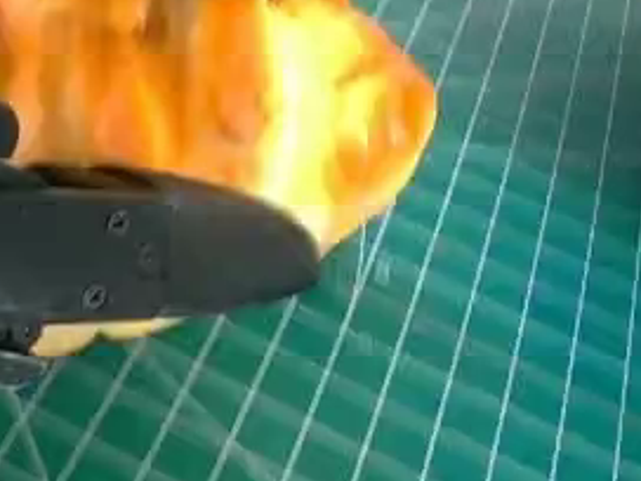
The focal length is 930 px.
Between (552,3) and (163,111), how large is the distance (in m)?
0.153

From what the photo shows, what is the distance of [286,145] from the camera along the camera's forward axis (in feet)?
0.398

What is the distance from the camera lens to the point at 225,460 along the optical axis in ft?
0.457

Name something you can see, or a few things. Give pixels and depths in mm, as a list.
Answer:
- bread [194, 71]: 120 mm

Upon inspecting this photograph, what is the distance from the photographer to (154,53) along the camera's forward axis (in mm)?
121

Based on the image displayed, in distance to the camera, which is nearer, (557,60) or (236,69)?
(236,69)

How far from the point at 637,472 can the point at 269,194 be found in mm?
81

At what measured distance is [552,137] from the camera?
209 millimetres

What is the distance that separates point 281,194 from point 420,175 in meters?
0.072

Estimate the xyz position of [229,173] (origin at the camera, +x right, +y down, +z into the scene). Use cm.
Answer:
(-1.2, -0.9, 11.9)

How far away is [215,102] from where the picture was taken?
0.119 metres

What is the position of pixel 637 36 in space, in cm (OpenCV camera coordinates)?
(7.9, -5.2, 24.3)

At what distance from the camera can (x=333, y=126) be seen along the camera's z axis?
0.128m

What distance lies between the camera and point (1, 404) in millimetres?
133

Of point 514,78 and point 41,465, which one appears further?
point 514,78

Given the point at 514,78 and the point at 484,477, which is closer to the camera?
the point at 484,477

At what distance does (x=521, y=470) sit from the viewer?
15.5cm

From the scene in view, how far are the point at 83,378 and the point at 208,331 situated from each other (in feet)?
0.073
